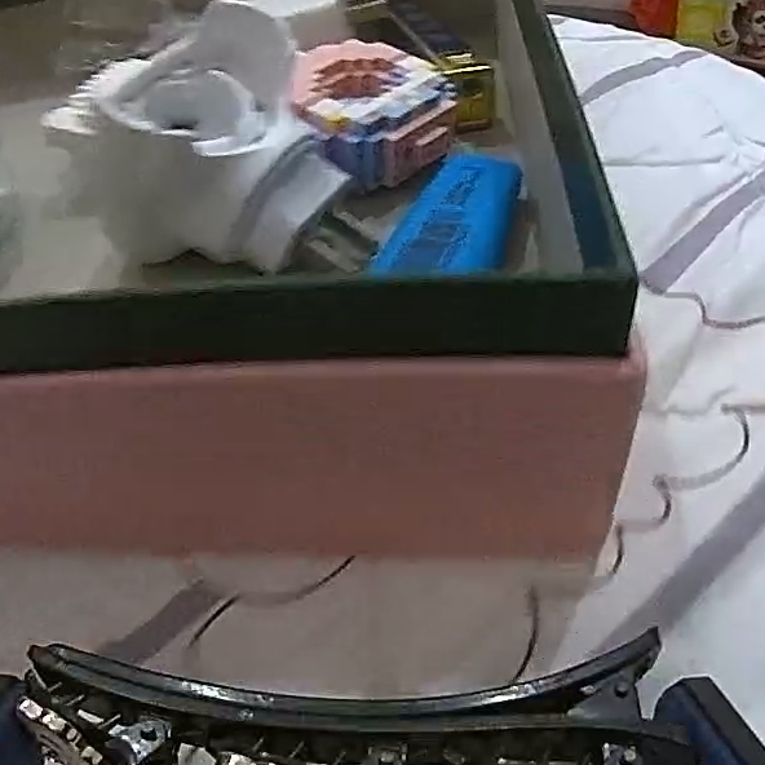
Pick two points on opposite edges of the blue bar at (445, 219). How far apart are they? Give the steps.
Actual span ~ 2.4 cm
Edge pixels: (406, 209), (509, 236)
Apparent span = sqrt((509 - 406)**2 + (236 - 209)**2) = 106 px
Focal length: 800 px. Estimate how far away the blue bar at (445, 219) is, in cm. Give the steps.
Depth = focal length * actual span / apparent span = 800 * 2.4 / 106 = 18.1 cm
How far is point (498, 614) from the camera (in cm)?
13.0
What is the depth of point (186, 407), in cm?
11.4
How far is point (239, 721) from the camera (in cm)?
10.0
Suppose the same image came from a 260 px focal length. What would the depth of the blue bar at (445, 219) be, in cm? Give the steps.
Depth = focal length * actual span / apparent span = 260 * 2.4 / 106 = 5.9 cm
